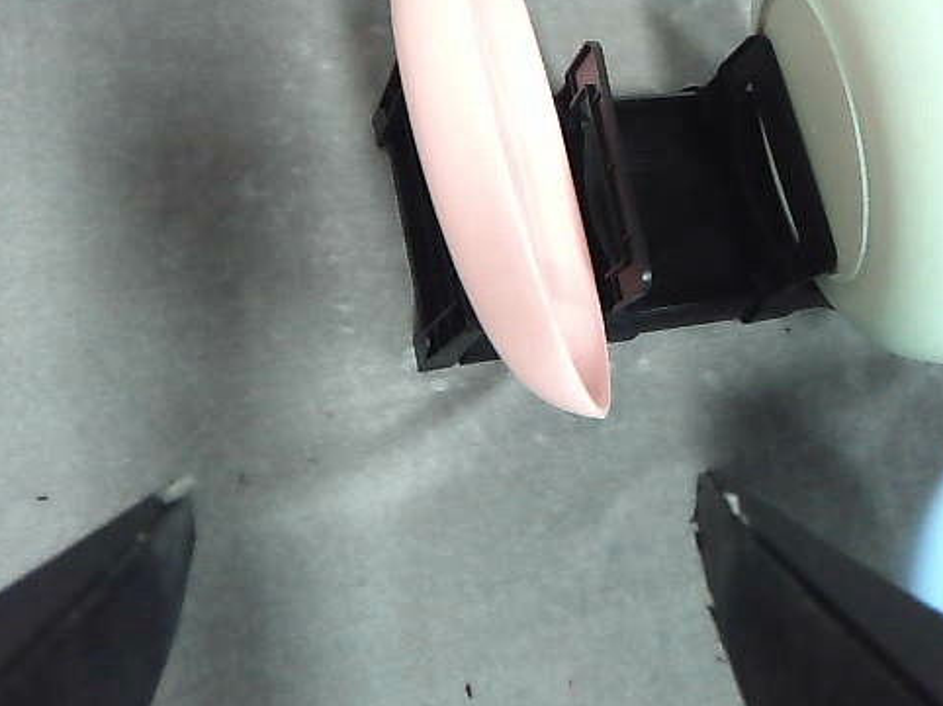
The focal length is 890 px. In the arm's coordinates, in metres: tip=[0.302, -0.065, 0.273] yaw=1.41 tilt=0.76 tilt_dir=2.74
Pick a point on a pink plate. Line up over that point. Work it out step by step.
Pink plate: at (474, 73)
Where the gripper would land: (315, 591)
Gap right in the image ≈ 0.021 m
Gap up in the image ≈ 0.120 m
Image right, in the arm's axes = (cos(yaw), sin(yaw)) = (cos(1.41), sin(1.41)) = (0.160, 0.987)
Image up, in the arm's axes = (-sin(yaw), cos(yaw)) = (-0.987, 0.160)
Move = gap right × image right + gap up × image up = 0.021 × (0.160, 0.987) + 0.120 × (-0.987, 0.160) = (-0.115, 0.040) m
New position = tip + move = (0.302, -0.065) + (-0.115, 0.040) = (0.187, -0.025) m
Distance to move = √((-0.115)² + 0.040²) = 0.122 m
Lined up before moving (within 0.02 m)? 0.122 ≥ 0.02, so no
